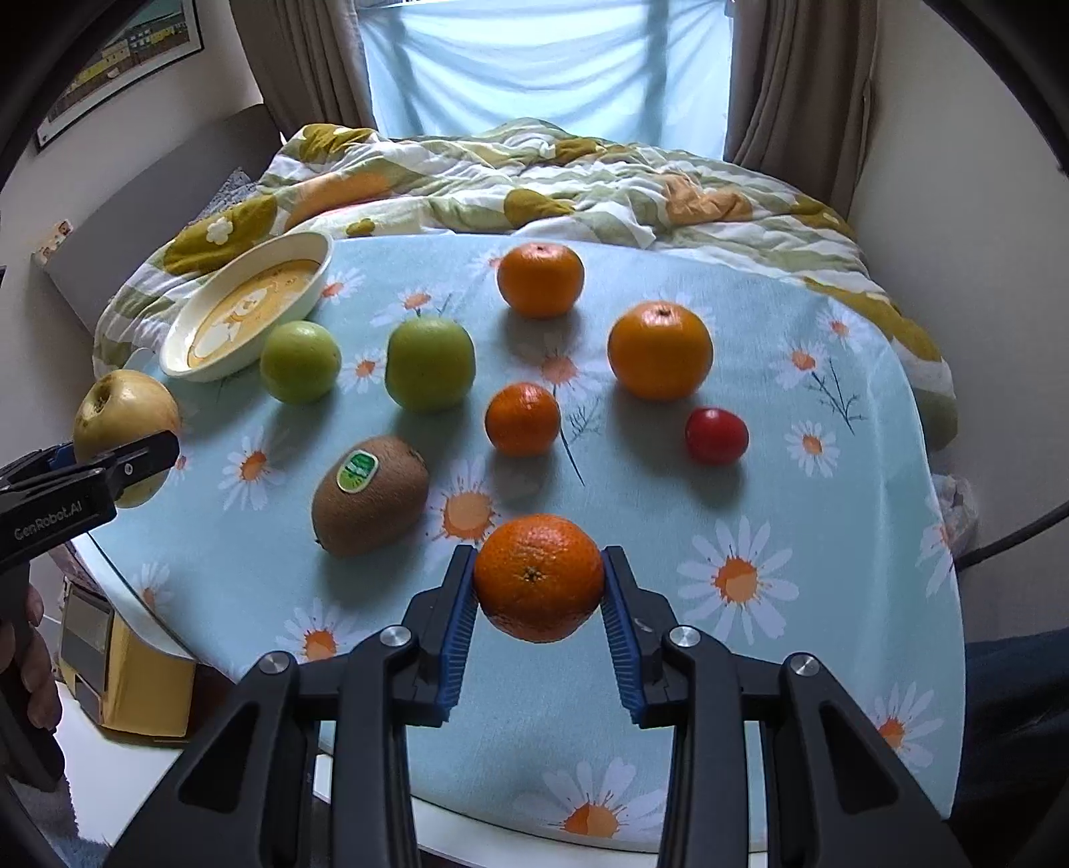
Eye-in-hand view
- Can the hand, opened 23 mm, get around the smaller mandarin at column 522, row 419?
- no
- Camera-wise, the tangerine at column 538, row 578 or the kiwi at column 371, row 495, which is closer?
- the tangerine
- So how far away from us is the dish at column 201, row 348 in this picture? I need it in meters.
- 0.289 m
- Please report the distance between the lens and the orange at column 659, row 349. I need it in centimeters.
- 19.3 cm
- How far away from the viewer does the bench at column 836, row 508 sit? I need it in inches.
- 7.2 in
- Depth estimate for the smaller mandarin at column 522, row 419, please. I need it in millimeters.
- 191 mm
